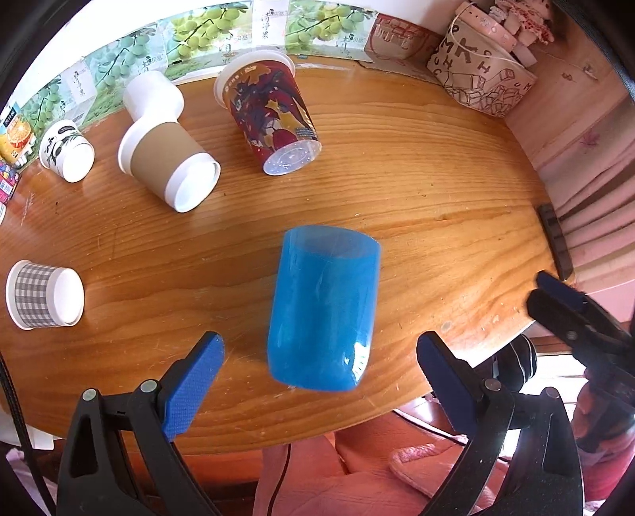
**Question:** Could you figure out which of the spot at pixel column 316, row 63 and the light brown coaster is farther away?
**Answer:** Not in frame.

